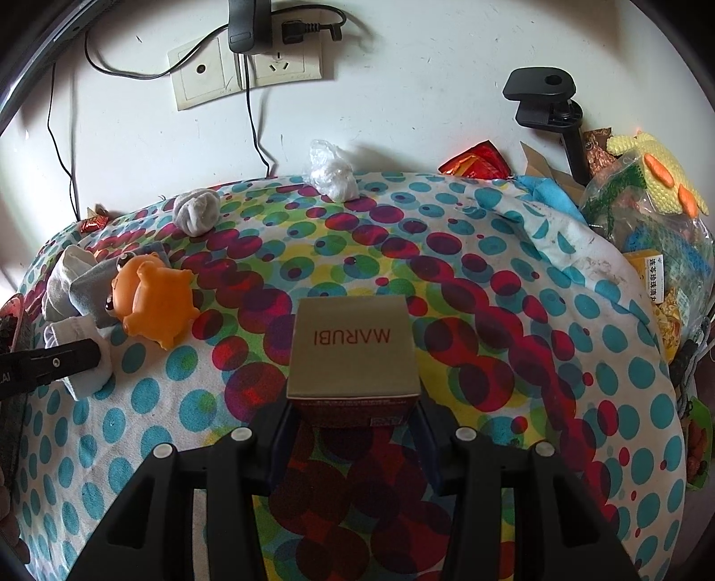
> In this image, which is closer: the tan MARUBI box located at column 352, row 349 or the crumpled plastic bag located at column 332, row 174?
The tan MARUBI box.
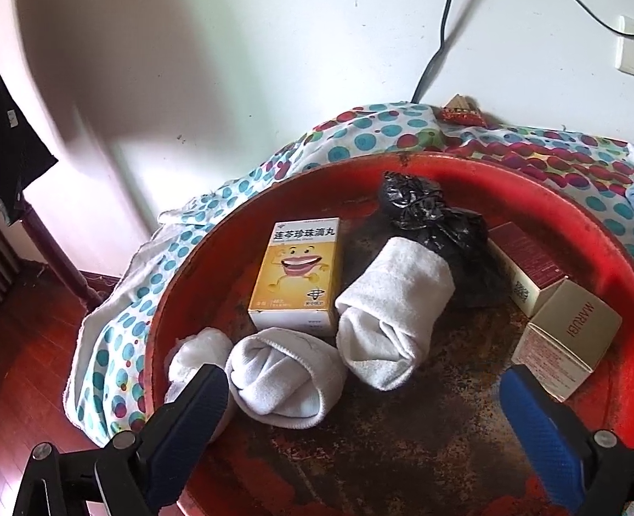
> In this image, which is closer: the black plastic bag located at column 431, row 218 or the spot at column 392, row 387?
The spot at column 392, row 387.
